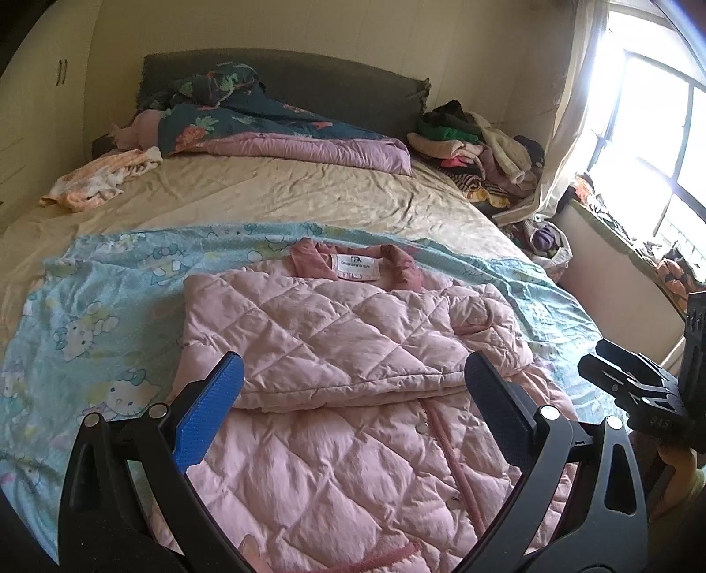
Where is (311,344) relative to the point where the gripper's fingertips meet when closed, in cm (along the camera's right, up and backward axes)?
(-4.3, -3.3, -14.9)

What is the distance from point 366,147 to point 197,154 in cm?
77.9

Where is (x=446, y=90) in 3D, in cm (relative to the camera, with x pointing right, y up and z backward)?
(81.2, 165.5, -183.7)

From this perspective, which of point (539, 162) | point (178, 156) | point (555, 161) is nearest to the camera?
point (178, 156)

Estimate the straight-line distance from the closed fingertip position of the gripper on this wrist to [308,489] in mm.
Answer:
162

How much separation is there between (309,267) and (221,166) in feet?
2.416

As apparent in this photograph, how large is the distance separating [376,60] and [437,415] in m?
2.299

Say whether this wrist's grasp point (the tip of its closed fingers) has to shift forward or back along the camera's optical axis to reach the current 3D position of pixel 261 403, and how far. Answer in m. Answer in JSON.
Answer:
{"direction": "forward", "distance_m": 0.096}

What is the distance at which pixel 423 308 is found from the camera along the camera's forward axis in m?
0.361

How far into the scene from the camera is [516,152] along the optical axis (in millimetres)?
1549

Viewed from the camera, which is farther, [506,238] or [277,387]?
[506,238]

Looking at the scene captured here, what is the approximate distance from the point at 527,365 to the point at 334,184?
31.85 inches

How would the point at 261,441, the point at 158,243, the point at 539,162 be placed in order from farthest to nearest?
1. the point at 539,162
2. the point at 158,243
3. the point at 261,441

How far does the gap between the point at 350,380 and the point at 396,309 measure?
0.409 feet

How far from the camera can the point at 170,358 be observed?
275 mm

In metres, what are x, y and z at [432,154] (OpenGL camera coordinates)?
(0.534, 0.849, -1.626)

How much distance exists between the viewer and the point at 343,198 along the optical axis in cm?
82.4

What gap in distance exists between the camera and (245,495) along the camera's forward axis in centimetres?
16.4

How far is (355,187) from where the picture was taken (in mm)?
923

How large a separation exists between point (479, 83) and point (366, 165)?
1.816 meters

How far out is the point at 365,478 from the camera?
203 millimetres

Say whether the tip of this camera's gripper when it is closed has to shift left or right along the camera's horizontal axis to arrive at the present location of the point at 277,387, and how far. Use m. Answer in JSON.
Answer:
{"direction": "left", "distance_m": 0.069}

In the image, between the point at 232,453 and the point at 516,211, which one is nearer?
the point at 232,453

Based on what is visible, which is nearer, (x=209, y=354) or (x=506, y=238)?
(x=209, y=354)

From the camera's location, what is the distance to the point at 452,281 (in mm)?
521

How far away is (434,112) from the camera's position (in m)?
1.699

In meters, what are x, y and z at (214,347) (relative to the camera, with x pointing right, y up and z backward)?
(-0.145, -0.069, -0.252)
